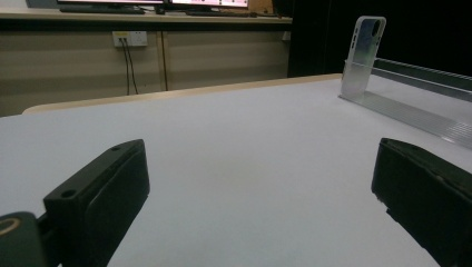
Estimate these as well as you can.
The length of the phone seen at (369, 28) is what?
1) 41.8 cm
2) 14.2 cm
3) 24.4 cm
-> 2
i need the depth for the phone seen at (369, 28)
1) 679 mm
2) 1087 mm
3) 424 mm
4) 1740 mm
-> 3
